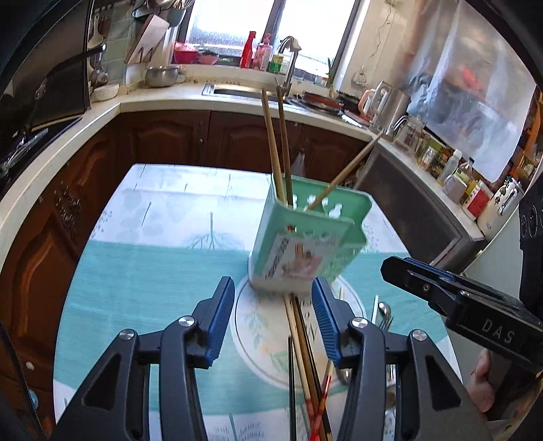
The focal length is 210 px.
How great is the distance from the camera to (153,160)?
702 millimetres

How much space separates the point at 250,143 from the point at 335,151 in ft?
1.302

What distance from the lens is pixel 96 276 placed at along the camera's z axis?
0.215 metres

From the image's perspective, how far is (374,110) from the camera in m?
0.902

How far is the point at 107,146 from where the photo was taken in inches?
19.69

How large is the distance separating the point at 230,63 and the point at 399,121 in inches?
40.64

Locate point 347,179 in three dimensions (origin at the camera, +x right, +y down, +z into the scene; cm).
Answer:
(40.4, -26.6, 102.3)

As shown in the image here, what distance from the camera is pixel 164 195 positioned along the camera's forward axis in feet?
1.202

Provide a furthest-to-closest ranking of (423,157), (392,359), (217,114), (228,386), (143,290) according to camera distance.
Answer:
(423,157) > (217,114) > (143,290) > (228,386) > (392,359)

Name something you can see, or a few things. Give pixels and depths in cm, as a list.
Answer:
- pale countertop [163, 98]: 55.6 cm
- plate [257, 343]: 22.7 cm

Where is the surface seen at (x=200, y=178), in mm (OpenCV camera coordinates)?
(-154, -113, 432)

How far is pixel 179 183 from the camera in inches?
15.94

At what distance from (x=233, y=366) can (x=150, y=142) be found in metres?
0.779

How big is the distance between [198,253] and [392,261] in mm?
258

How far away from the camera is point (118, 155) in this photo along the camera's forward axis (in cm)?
61.2

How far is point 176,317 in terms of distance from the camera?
222mm

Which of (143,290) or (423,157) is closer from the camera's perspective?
(143,290)

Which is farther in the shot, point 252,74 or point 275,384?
point 252,74
